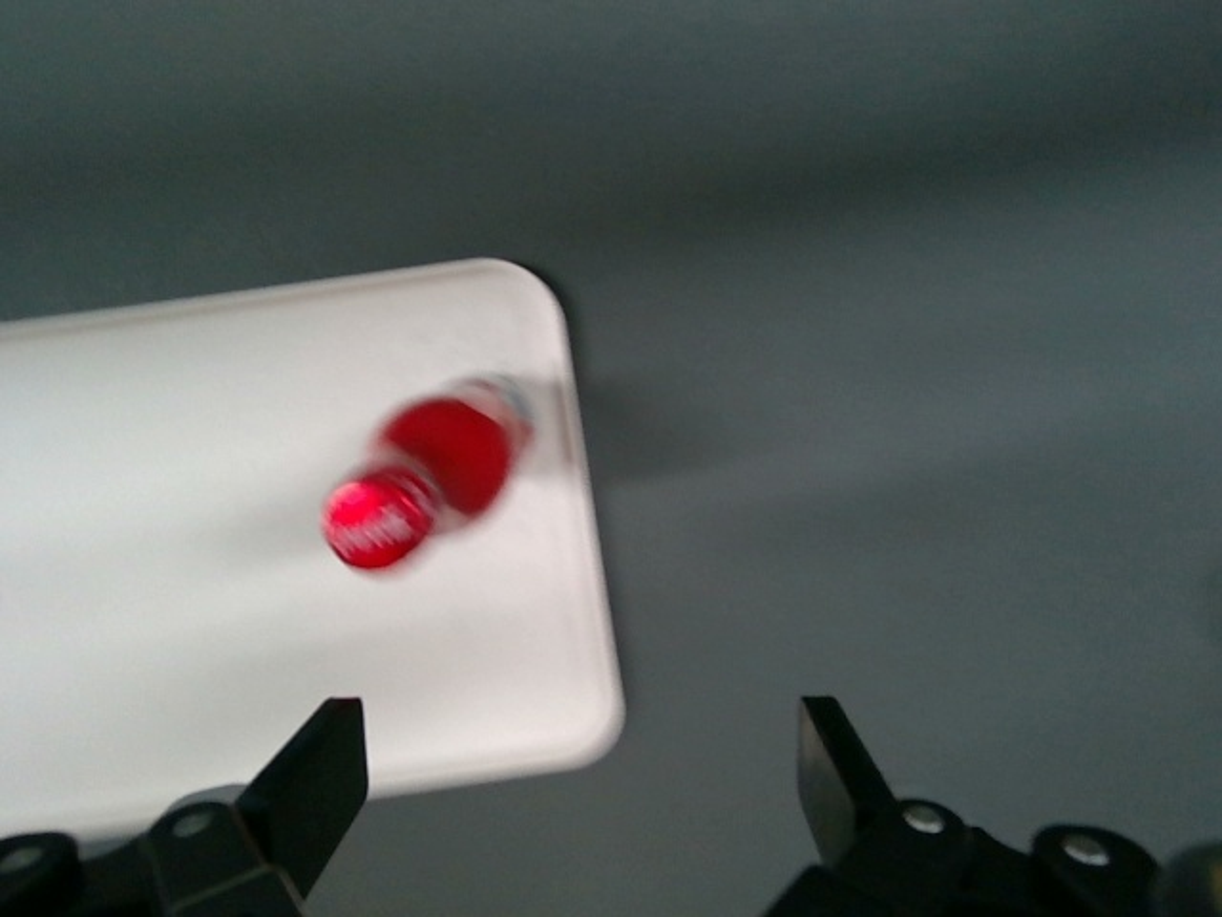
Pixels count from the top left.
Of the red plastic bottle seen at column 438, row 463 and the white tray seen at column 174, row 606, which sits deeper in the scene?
the white tray
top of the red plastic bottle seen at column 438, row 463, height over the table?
It reaches 5.9 in.
